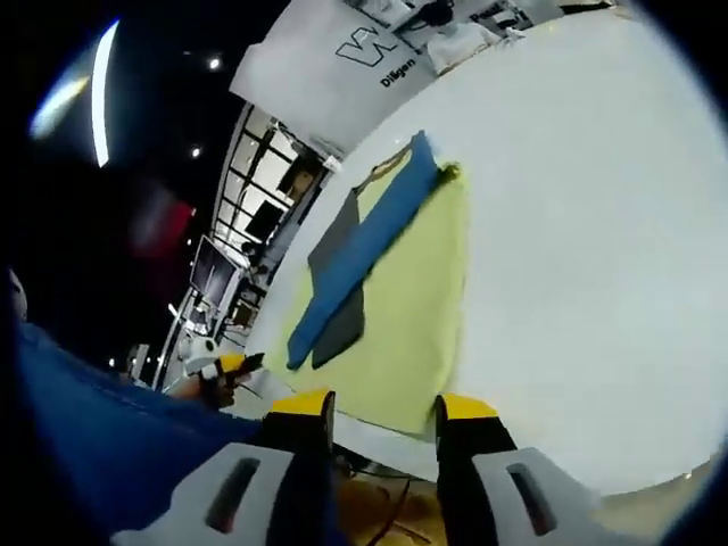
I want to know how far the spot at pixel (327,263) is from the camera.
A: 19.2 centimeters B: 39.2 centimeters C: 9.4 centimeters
B
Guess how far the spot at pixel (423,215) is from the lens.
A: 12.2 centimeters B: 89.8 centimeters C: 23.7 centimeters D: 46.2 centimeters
C
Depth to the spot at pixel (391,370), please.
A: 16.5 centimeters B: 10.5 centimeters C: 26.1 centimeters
A
